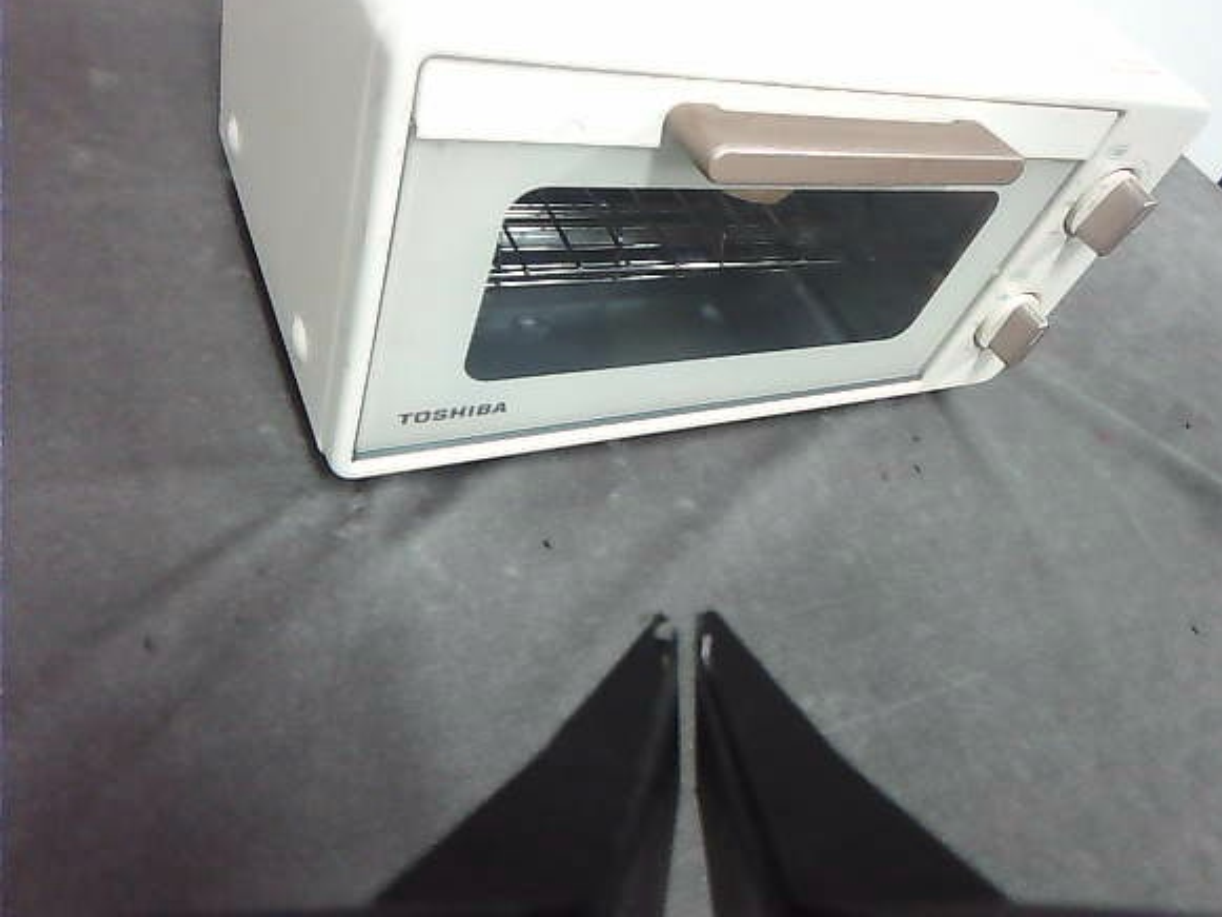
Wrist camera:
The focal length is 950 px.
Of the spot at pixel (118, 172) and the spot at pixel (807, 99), the spot at pixel (118, 172) is lower.
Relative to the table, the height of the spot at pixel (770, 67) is 20 cm.
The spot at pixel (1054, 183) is 16 cm above the table.
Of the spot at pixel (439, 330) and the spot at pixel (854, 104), the spot at pixel (854, 104) is higher.
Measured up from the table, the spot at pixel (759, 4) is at 20 cm.
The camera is 32 cm above the table.
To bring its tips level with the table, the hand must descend 22 cm.
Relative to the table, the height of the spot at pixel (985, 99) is 20 cm.
